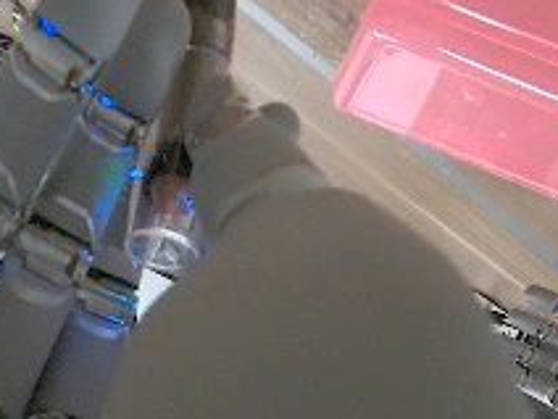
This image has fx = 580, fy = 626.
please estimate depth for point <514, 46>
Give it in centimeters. Depth: 33.3 centimeters.
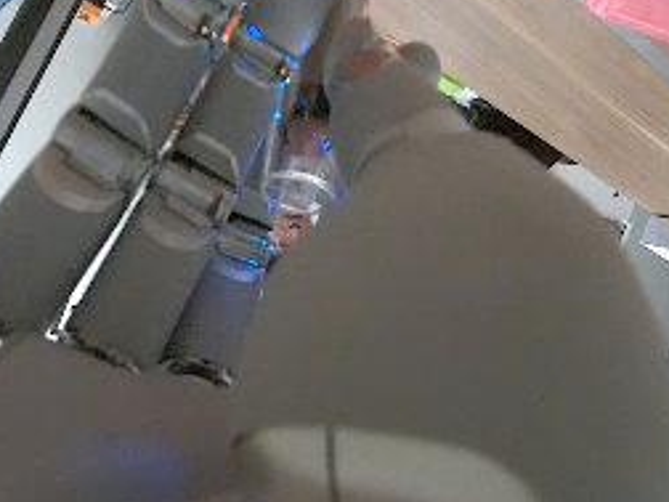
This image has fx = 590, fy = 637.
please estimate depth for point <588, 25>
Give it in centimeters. Depth: 49.3 centimeters.
